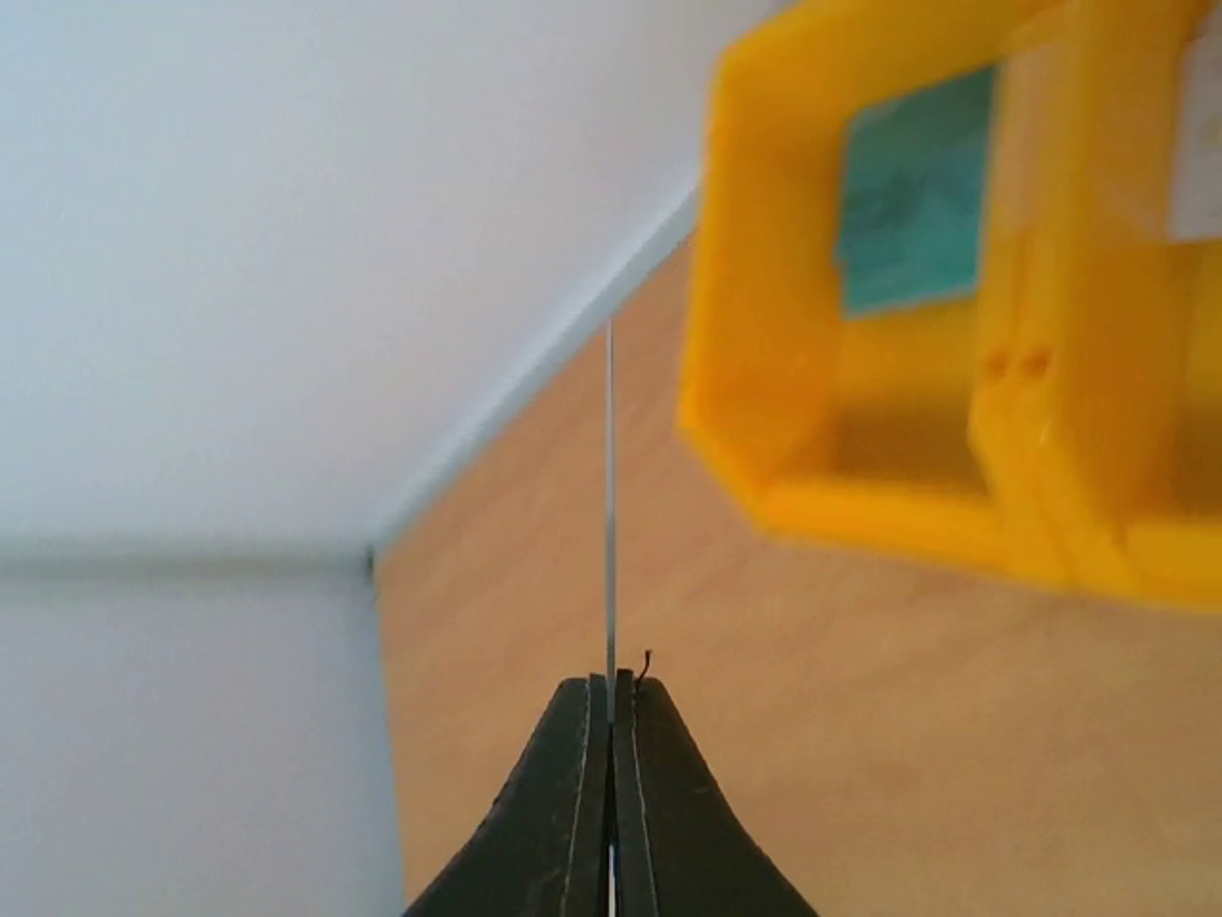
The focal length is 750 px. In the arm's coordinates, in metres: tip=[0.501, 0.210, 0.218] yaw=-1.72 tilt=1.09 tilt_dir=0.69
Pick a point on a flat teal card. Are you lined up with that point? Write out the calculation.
Flat teal card: pixel (917, 190)
Spot straight below the gripper: (1205, 648)
Error right in the picture ≈ -0.059 m
Error up in the picture ≈ 0.158 m
Picture right, in the arm's axes = (cos(yaw), sin(yaw)) = (cos(-1.72), sin(-1.72)) = (-0.149, -0.989)
Picture up, in the arm's axes = (-sin(yaw), cos(yaw)) = (0.989, -0.149)
Move = error right × picture right + error up × picture up = -0.059 × (-0.149, -0.989) + 0.158 × (0.989, -0.149) = (0.165, 0.035) m
Goal = tip + move = (0.501, 0.210) + (0.165, 0.035) = (0.666, 0.245) m
Length of the move = √(0.165² + 0.035²) = 0.169 m
Lined up (within 0.02 m)? 0.169 ≥ 0.02, so no
